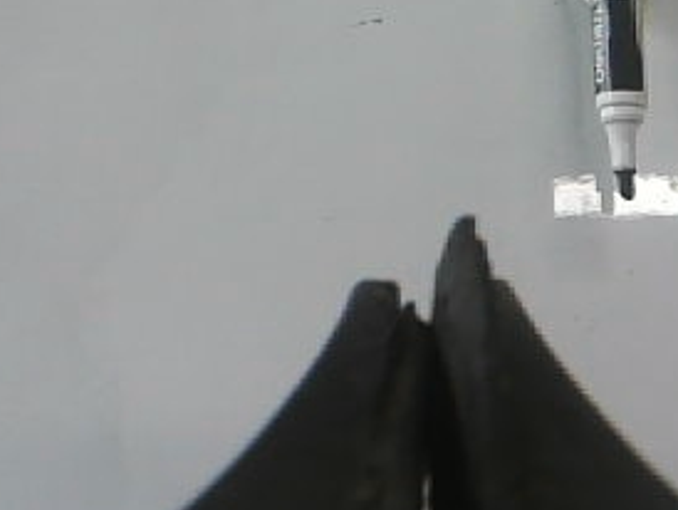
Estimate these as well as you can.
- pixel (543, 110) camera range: 14.3 inches
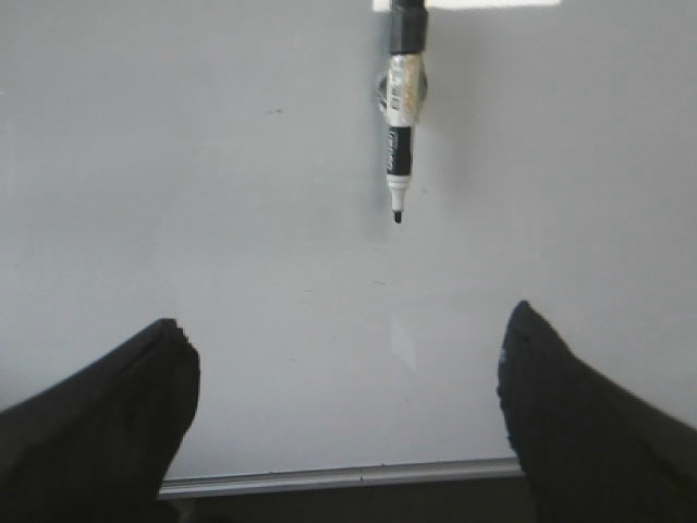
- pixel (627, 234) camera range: 13.6 inches
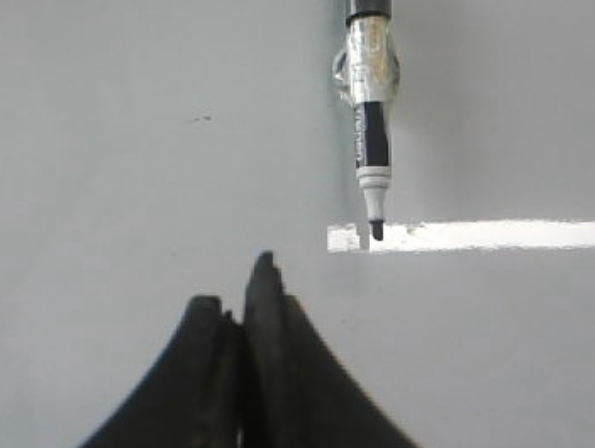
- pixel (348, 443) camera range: 3.3 inches
